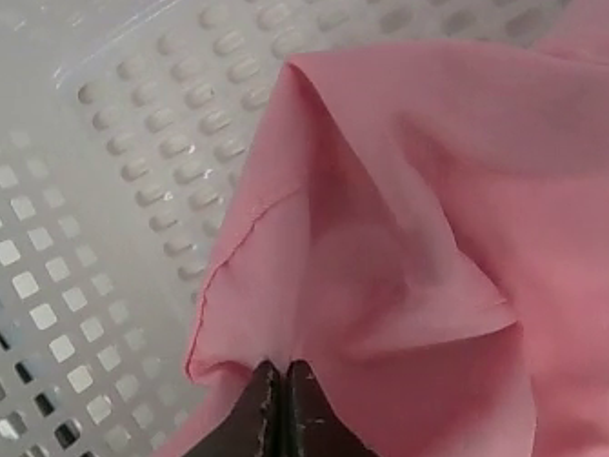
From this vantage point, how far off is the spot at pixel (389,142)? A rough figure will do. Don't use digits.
six inches
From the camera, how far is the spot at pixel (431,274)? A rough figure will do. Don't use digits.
seven inches
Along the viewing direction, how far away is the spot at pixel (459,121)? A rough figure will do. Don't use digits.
six inches
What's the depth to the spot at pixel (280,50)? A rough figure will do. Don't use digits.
nine inches
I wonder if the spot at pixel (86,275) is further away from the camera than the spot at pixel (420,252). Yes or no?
yes
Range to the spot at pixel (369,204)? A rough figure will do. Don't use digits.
seven inches
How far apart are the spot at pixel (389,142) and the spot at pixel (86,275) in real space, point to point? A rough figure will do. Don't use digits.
four inches
